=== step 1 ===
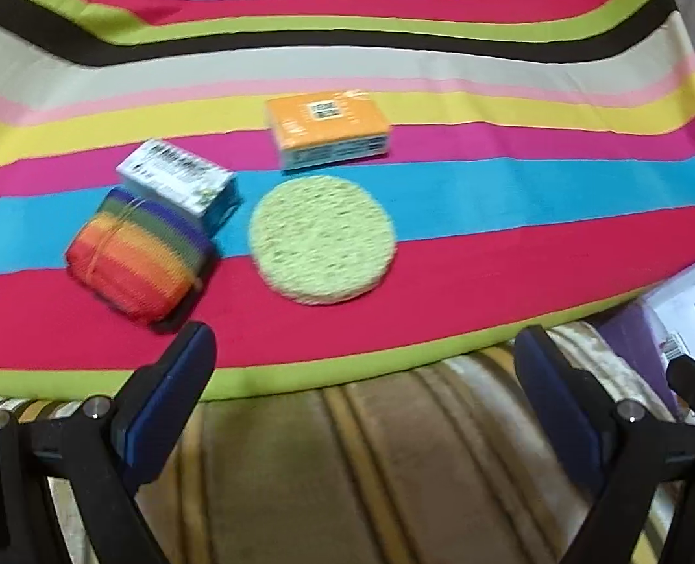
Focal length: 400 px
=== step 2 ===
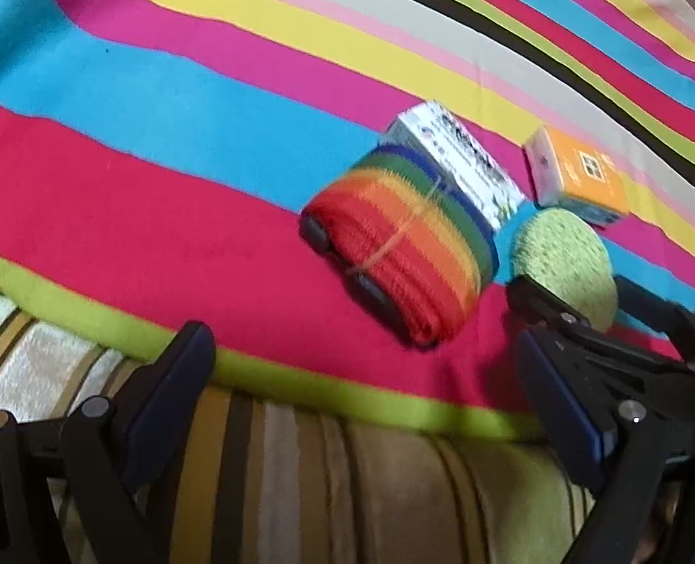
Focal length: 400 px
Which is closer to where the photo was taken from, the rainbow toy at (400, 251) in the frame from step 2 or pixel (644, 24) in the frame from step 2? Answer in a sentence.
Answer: The rainbow toy at (400, 251) in the frame from step 2 is closest.
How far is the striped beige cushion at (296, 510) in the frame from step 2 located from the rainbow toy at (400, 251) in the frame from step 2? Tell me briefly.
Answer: Best guess: 3.6 inches.
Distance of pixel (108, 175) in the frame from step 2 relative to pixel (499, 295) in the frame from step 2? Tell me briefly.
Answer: Just about 7.4 inches.
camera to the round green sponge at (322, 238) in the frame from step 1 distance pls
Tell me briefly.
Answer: Its depth is about 8.1 inches.
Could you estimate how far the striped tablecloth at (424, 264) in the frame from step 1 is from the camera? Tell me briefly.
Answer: Maybe 8.8 inches.
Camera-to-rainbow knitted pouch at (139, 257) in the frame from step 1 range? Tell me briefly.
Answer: Depth: 6.7 inches.
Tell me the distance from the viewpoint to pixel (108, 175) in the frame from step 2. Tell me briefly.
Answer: The depth is 5.5 inches.
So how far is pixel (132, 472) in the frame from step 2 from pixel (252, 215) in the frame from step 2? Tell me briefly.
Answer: Estimated: 4.5 inches.
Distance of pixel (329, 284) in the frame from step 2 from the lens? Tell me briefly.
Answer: Roughly 6.3 inches.
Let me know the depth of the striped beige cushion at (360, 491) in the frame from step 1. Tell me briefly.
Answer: Around 5.1 inches.
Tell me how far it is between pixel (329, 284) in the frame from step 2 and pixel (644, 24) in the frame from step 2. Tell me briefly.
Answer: Straight line: 24.7 inches.
